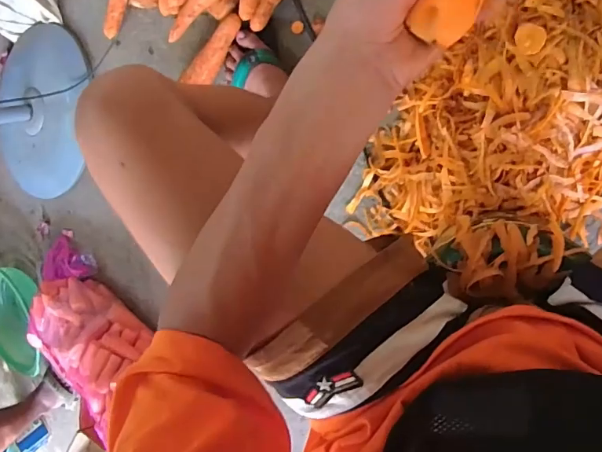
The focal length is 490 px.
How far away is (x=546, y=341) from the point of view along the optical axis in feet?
1.146

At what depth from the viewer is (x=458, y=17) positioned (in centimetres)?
23.9

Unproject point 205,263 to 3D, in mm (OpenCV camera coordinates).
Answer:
(-63, 24, 314)

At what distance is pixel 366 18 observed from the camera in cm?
24.7

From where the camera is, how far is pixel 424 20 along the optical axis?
0.244 metres

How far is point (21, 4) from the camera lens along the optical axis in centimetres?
91.0

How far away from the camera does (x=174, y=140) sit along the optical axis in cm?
35.1

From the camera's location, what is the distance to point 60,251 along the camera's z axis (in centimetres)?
112.6

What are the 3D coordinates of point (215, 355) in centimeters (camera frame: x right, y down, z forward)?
(-6.1, 8.7, 32.0)

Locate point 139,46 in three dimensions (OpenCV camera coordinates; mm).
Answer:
(-352, -357, 927)

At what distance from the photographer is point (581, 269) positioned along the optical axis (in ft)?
1.405

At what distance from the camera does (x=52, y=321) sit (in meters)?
1.029
